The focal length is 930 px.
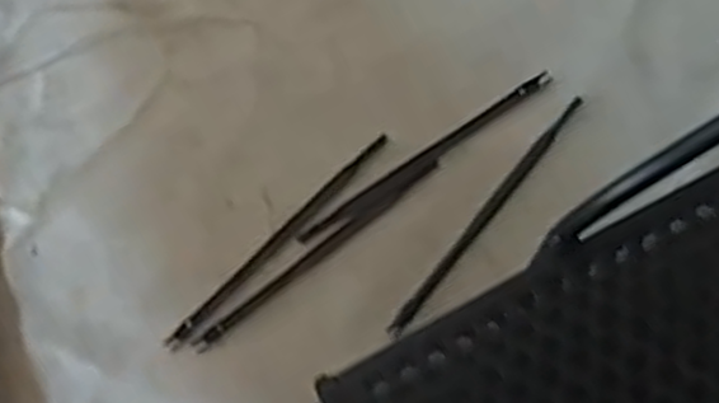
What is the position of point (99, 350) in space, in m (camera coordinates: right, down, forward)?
(-0.115, 0.066, 0.417)

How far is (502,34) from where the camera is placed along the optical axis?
42.5 cm

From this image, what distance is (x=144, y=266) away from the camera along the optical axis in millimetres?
423

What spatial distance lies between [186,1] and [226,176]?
3.47 inches

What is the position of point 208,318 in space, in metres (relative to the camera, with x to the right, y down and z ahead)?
(-0.067, 0.052, 0.416)

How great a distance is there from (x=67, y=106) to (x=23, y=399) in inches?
5.36

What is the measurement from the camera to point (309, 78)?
1.415 feet

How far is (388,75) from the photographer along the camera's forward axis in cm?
42.5

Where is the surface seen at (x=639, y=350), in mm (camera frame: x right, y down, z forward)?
(96, 51, 318)

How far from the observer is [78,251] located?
427 mm

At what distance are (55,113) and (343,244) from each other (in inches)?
5.99

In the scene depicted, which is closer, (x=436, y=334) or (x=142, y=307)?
(x=436, y=334)

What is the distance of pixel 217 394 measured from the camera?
1.338 feet

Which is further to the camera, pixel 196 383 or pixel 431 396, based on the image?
pixel 196 383

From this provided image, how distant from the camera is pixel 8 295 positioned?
425mm

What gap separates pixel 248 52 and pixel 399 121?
7.9 centimetres

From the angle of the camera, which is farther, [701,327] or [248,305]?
[248,305]

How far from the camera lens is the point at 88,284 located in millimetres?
423

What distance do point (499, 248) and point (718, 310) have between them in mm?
108

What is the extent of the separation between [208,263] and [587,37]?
19.9 centimetres

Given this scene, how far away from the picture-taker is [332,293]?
409 mm
